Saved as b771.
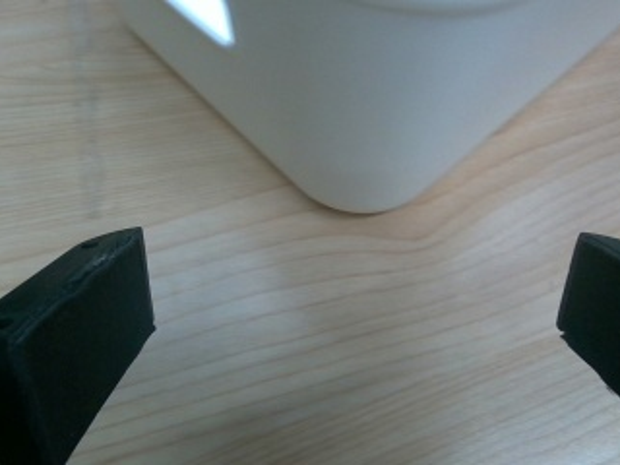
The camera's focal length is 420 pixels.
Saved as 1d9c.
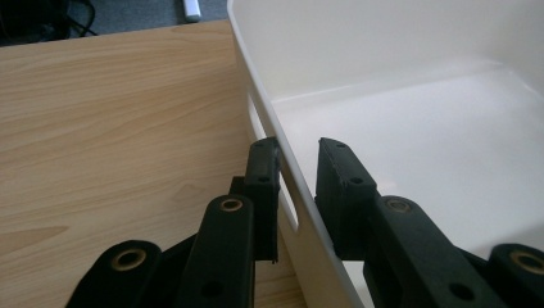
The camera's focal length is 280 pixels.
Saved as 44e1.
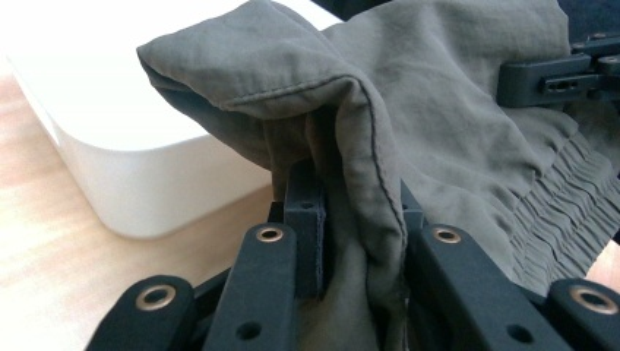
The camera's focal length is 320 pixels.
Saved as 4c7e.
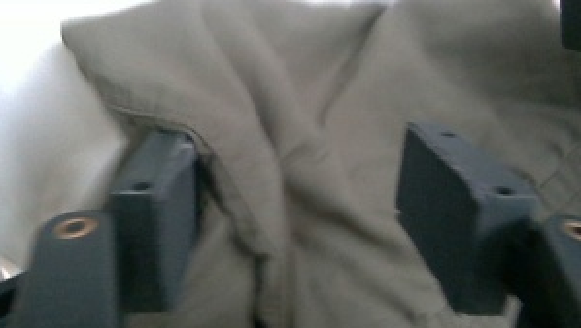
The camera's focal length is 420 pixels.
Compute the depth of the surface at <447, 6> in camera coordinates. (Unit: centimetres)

20.6 centimeters

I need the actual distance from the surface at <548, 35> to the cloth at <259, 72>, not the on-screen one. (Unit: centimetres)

13.8 centimeters

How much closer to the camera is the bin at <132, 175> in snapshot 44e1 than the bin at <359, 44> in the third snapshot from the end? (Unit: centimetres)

5.6 centimeters

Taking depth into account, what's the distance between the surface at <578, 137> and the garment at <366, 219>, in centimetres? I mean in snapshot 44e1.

18.3 centimeters

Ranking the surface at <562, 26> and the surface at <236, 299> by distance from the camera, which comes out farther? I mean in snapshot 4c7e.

the surface at <562, 26>

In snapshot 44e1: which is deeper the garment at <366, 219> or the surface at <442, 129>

the surface at <442, 129>

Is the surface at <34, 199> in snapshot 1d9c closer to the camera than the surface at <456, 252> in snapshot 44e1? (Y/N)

N

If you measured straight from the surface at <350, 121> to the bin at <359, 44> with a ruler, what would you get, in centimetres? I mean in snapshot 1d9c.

6.1 centimeters

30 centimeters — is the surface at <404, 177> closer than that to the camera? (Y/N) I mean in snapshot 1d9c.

Y

